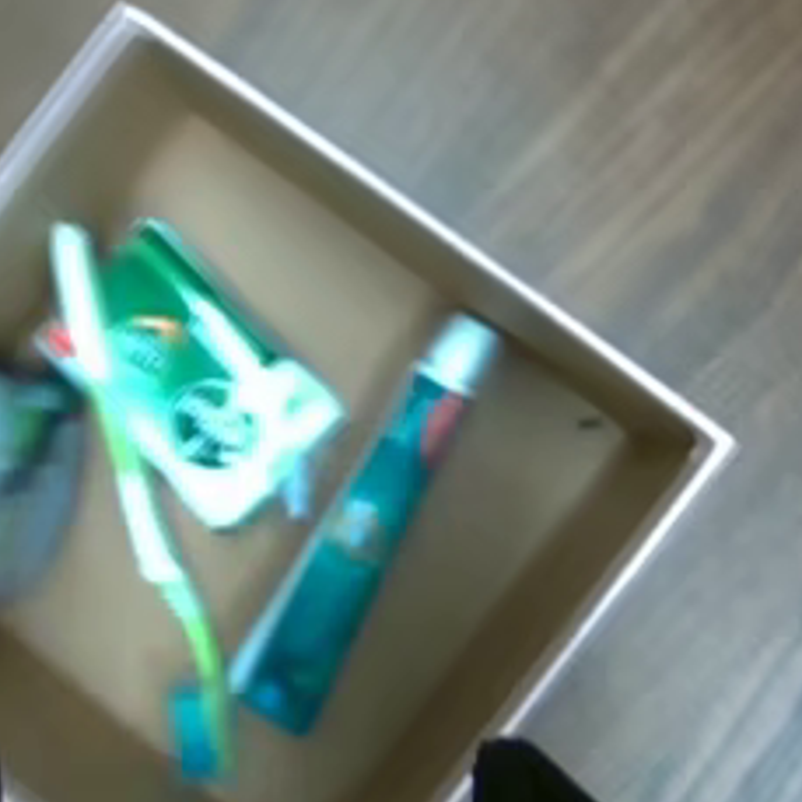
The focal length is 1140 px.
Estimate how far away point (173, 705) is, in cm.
38.1
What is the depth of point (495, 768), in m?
0.09
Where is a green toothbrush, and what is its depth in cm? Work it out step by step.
Location: (204, 698)
Edge pixels: (71, 224), (217, 773)
Size in pixels = sqrt((217 - 71)**2 + (773 - 224)**2) = 568 px
Physical size ~ 18.6 cm
Depth = focal length * physical size / size in pixels = 1140 * 18.6 / 568 = 37.3 cm
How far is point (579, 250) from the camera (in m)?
0.38
